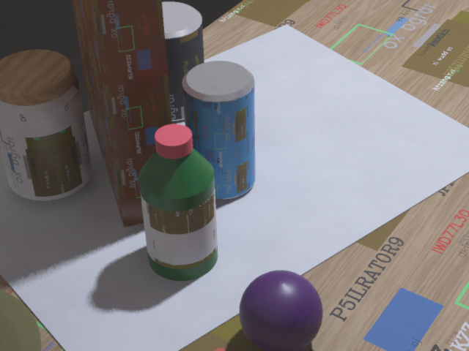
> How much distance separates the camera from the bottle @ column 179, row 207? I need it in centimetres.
73.7 cm
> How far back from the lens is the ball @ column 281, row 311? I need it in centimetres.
68.4 cm
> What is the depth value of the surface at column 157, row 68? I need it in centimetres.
75.0 cm
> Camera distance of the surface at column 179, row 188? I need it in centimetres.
73.1 cm
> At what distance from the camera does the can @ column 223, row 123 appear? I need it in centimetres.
81.2 cm
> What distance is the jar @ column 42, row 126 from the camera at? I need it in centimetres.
81.7 cm
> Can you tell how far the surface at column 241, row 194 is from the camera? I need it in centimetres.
87.3 cm
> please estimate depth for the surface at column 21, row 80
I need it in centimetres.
81.3 cm
